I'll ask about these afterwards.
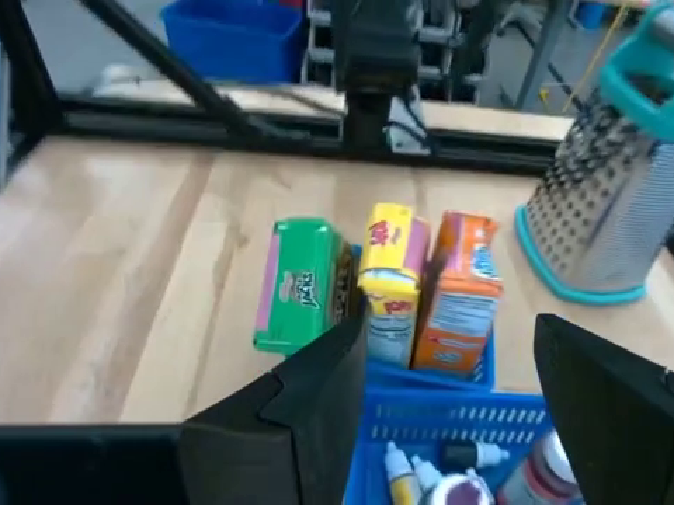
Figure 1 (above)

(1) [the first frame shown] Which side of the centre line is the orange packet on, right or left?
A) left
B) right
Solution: B
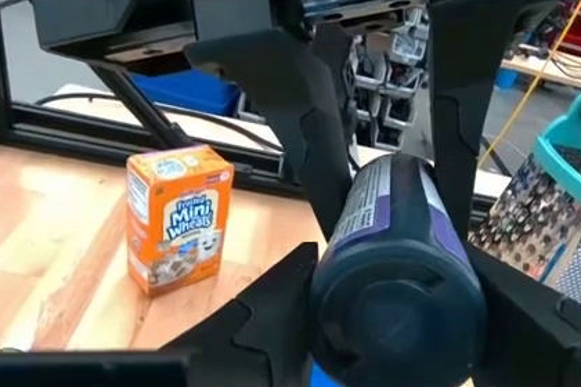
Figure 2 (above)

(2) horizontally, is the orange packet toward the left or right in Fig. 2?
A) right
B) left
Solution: B
